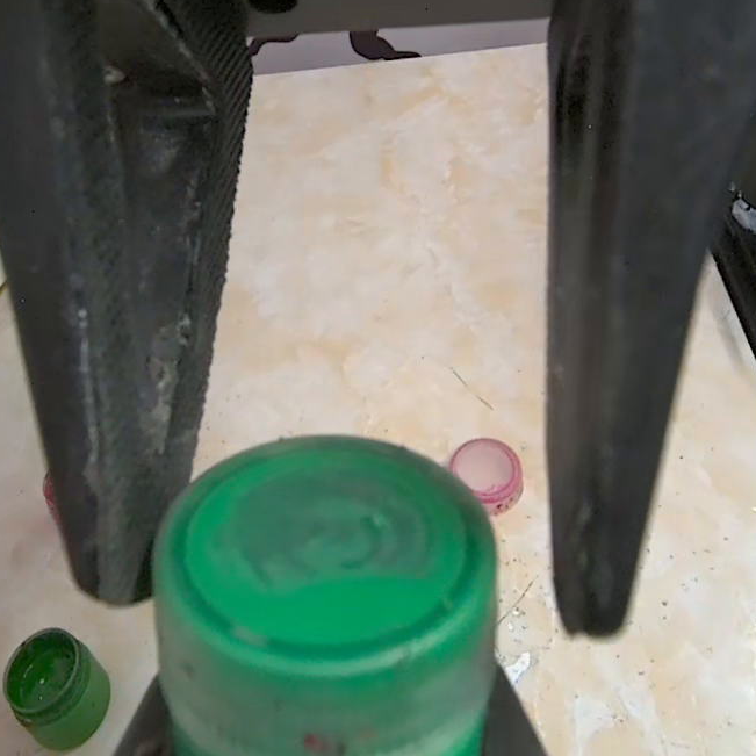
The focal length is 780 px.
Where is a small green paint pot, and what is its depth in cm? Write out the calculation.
Position in the image: (55, 686)
Edge pixels: (16, 648), (97, 730)
Size in the image = √((97 − 16)² + (730 − 648)²) = 115 px
Physical size ≈ 4.4 cm
Distance from the camera = focal length × physical size ÷ size in the image = 780 × 4.4 ÷ 115 = 29.8 cm
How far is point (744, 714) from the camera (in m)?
0.281
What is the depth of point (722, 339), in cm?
40.8
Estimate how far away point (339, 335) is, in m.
0.456
